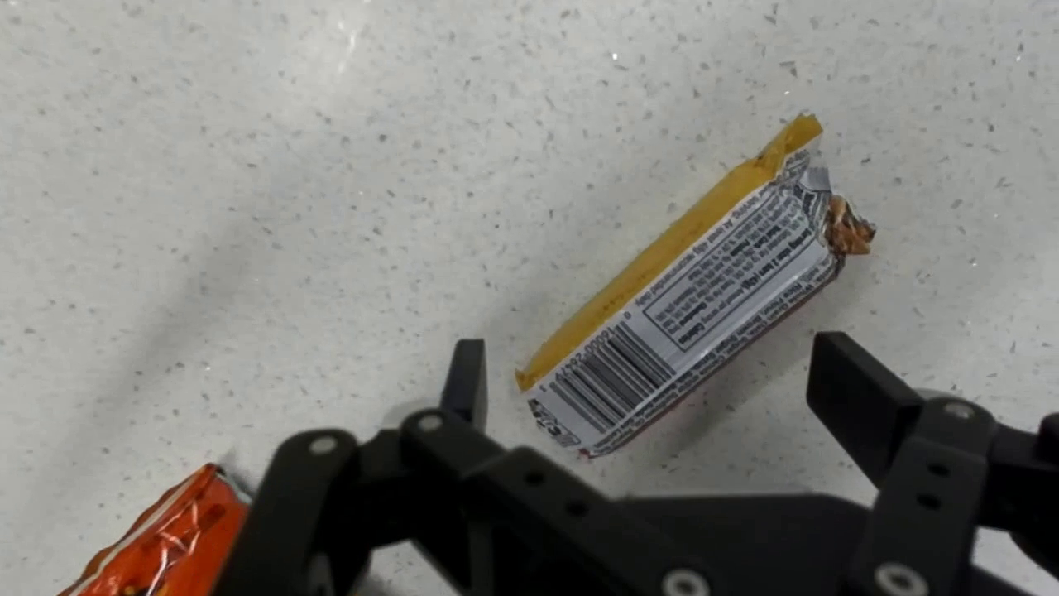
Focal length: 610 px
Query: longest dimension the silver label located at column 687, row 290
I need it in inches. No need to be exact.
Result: 4 inches
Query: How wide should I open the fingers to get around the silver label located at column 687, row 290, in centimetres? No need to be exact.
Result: 3 centimetres
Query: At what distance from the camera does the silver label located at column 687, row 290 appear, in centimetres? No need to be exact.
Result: 18 centimetres
